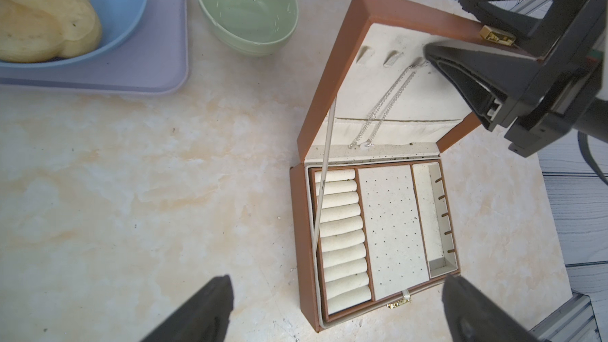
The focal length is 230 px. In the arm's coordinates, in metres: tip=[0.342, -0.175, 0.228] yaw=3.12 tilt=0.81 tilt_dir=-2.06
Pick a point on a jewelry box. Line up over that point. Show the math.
Jewelry box: pixel (332, 78)
Going straight down, the gripper lands at: (256, 234)
Gap right in the picture ≈ 0.023 m
Gap up in the picture ≈ 0.117 m
Picture right, in the arm's axes = (cos(yaw), sin(yaw)) = (cos(3.12), sin(3.12)) = (-1.000, 0.022)
Picture up, in the arm's axes = (-sin(yaw), cos(yaw)) = (-0.022, -1.000)
Move = gap right × picture right + gap up × picture up = 0.023 × (-1.000, 0.022) + 0.117 × (-0.022, -1.000) = (-0.026, -0.116) m
Goal = tip + move = (0.342, -0.175) + (-0.026, -0.116) = (0.316, -0.291) m
Length of the move = √((-0.026)² + (-0.116)²) = 0.119 m
Lined up to begin with (within 0.02 m)? 0.119 ≥ 0.02, so no
